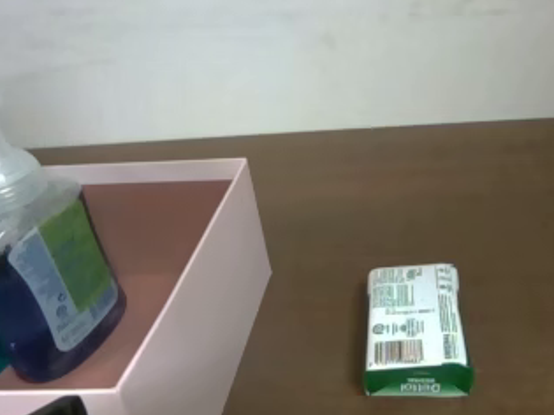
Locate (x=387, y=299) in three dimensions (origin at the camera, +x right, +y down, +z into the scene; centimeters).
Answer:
(6.5, 5.4, 32.8)

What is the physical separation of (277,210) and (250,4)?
22.1cm

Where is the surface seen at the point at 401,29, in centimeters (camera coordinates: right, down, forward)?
(12.4, -17.8, 55.8)

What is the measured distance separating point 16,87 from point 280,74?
29.8 cm

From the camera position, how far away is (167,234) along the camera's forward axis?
418 millimetres

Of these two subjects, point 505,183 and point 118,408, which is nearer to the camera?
point 118,408

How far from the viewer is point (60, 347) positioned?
1.170 ft

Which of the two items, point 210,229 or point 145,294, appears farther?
point 145,294

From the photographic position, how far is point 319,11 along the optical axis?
22.30 inches

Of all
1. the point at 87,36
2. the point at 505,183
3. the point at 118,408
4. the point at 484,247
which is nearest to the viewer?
the point at 118,408

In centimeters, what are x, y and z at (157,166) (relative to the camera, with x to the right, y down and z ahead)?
(-7.5, -2.7, 38.6)

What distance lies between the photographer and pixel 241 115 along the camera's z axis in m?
0.64

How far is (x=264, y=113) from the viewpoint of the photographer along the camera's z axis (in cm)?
63.7

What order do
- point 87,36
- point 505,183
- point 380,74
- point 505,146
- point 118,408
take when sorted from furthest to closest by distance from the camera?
point 87,36, point 380,74, point 505,146, point 505,183, point 118,408

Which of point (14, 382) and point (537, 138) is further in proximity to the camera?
point (537, 138)

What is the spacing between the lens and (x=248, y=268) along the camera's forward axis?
1.210 feet

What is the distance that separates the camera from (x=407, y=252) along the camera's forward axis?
0.41 metres

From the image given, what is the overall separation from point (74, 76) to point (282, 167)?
0.863 feet

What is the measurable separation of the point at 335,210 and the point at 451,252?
0.11 meters

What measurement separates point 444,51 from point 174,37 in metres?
0.28

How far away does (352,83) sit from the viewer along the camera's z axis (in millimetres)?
599

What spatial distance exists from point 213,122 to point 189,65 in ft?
0.22

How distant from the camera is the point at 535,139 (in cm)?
53.3
